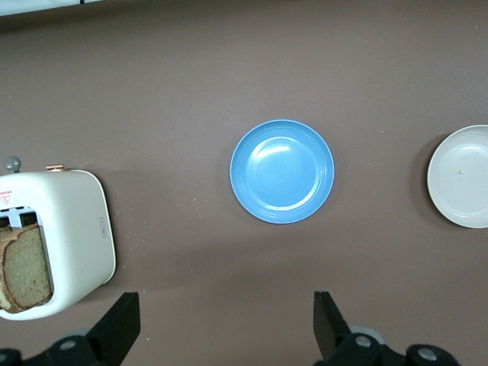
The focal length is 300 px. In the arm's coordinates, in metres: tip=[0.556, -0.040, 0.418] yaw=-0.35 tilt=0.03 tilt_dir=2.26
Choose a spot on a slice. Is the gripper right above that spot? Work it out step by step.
Slice: pixel (26, 289)
Where the gripper would land: (247, 202)
Offset right in the picture ≈ -0.298 m
Offset up in the picture ≈ -0.088 m
Picture right, in the arm's axes = (cos(yaw), sin(yaw)) = (cos(-0.35), sin(-0.35)) = (0.939, -0.343)
Picture up, in the arm's axes = (-sin(yaw), cos(yaw)) = (0.343, 0.939)
Move = offset right × picture right + offset up × picture up = -0.298 × (0.939, -0.343) + (-0.088) × (0.343, 0.939) = (-0.310, 0.020) m
Target = tip + move = (0.556, -0.040) + (-0.310, 0.020) = (0.246, -0.020) m
Distance to move = √((-0.310)² + 0.020²) = 0.311 m
Lined up (within 0.02 m)? 0.311 ≥ 0.02, so no
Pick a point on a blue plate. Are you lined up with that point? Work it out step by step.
Blue plate: pixel (282, 163)
Where the gripper would land: (247, 202)
Offset right in the picture ≈ 0.070 m
Offset up in the picture ≈ 0.074 m
Picture right, in the arm's axes = (cos(yaw), sin(yaw)) = (cos(-0.35), sin(-0.35)) = (0.939, -0.343)
Picture up, in the arm's axes = (-sin(yaw), cos(yaw)) = (0.343, 0.939)
Move = offset right × picture right + offset up × picture up = 0.070 × (0.939, -0.343) + 0.074 × (0.343, 0.939) = (0.091, 0.045) m
Target = tip + move = (0.556, -0.040) + (0.091, 0.045) = (0.647, 0.005) m
Distance to move = √(0.091² + 0.045²) = 0.102 m
Lined up (within 0.02 m)? 0.102 ≥ 0.02, so no
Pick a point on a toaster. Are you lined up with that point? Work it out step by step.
Toaster: pixel (62, 198)
Where the gripper would land: (247, 202)
Offset right in the picture ≈ -0.286 m
Offset up in the picture ≈ 0.028 m
Picture right, in the arm's axes = (cos(yaw), sin(yaw)) = (cos(-0.35), sin(-0.35)) = (0.939, -0.343)
Picture up, in the arm's axes = (-sin(yaw), cos(yaw)) = (0.343, 0.939)
Move = offset right × picture right + offset up × picture up = -0.286 × (0.939, -0.343) + 0.028 × (0.343, 0.939) = (-0.259, 0.124) m
Target = tip + move = (0.556, -0.040) + (-0.259, 0.124) = (0.297, 0.084) m
Distance to move = √((-0.259)² + 0.124²) = 0.287 m
Lined up (within 0.02 m)? 0.287 ≥ 0.02, so no
